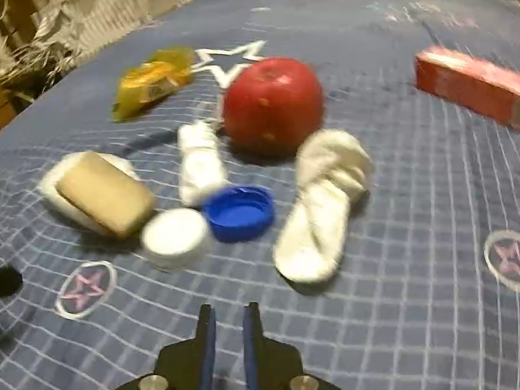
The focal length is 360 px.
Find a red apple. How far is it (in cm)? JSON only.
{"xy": [273, 106], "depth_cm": 22.9}
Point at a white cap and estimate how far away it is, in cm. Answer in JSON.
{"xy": [174, 234], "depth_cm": 19.9}
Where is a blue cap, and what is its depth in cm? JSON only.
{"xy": [238, 214], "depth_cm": 21.0}
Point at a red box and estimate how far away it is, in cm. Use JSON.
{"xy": [478, 88], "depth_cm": 24.0}
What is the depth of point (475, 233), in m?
0.17
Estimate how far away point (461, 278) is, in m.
0.16
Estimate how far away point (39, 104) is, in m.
0.47
